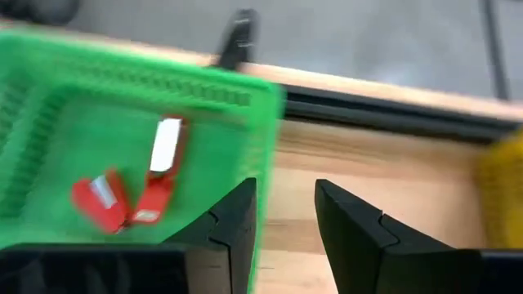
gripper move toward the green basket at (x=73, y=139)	Left: 0.136 m; up: 0.003 m; forward: 0.069 m.
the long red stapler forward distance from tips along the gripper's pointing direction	0.053 m.
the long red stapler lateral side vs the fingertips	Left.
